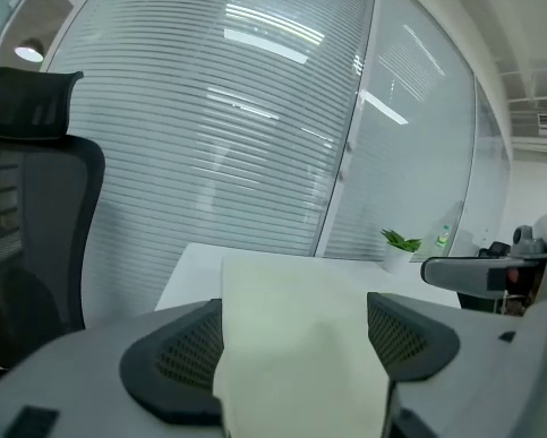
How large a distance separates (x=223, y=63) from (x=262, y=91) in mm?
127

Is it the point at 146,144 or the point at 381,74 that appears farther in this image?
the point at 381,74

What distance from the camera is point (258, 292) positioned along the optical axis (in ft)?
1.004

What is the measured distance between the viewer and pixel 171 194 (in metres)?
0.405

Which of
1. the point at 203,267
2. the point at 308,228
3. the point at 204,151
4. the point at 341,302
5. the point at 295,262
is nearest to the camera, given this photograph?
the point at 341,302

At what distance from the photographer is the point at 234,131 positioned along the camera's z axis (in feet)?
1.312

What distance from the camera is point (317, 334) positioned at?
228mm

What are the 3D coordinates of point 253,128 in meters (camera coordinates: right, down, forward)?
(-0.056, -0.233, 0.407)

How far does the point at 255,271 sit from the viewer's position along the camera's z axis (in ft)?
1.232

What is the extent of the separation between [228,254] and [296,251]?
21.4cm

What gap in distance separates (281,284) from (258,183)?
0.850 ft

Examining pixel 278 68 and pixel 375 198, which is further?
pixel 375 198

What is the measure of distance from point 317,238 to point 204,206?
0.349 m

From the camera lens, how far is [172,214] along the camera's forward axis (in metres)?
0.419

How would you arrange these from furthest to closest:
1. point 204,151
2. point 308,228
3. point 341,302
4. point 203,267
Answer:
point 308,228 > point 204,151 > point 203,267 > point 341,302

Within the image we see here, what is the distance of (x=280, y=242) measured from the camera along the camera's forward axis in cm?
51.1

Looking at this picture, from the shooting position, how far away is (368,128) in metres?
0.469

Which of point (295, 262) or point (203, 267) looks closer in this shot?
point (203, 267)

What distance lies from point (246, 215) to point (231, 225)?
49mm

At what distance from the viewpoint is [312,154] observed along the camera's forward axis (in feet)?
1.513

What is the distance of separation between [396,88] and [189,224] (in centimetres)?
84.8

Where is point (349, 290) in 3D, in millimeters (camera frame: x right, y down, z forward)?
(176, 172, 365)

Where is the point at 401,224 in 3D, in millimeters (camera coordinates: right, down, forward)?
(539, 30, 609)
